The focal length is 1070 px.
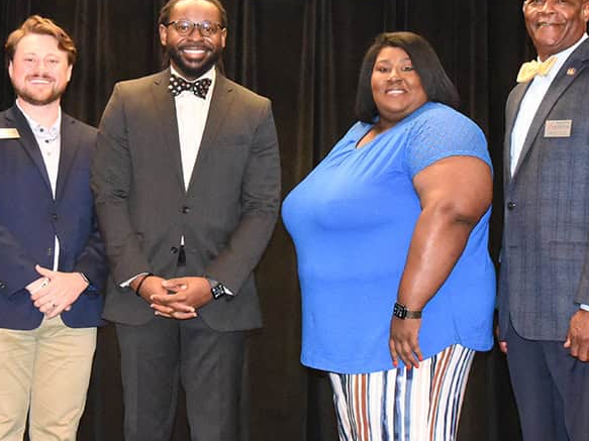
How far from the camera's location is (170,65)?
3.68 m

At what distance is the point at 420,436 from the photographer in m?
2.76

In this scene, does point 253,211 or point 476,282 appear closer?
point 476,282

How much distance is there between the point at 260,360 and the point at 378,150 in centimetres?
229

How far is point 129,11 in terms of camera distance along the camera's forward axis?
512 centimetres

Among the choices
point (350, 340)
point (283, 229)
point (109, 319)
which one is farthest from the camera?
point (283, 229)

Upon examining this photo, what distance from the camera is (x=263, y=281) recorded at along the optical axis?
16.5 ft

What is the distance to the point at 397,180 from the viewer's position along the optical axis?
2.89m

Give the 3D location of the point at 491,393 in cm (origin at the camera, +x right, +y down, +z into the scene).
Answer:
(90, 79, 501)

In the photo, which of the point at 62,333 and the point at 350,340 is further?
the point at 62,333

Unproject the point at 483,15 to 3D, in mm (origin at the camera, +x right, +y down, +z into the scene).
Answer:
(888, -967, 5062)

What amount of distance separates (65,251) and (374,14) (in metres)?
2.17

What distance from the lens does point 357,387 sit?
2.85 m

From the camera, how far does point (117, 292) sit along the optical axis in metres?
3.51

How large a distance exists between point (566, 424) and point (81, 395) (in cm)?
161

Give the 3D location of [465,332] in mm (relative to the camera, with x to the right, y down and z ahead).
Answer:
(445, 292, 2848)

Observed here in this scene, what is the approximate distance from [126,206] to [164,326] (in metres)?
0.42

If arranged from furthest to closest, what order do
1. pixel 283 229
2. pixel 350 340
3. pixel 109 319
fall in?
1. pixel 283 229
2. pixel 109 319
3. pixel 350 340

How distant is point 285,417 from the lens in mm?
5005

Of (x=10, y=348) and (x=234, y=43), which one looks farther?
(x=234, y=43)

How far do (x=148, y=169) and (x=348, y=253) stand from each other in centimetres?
93

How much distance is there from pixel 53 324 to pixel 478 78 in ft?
8.05

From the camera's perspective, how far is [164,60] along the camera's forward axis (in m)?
3.74
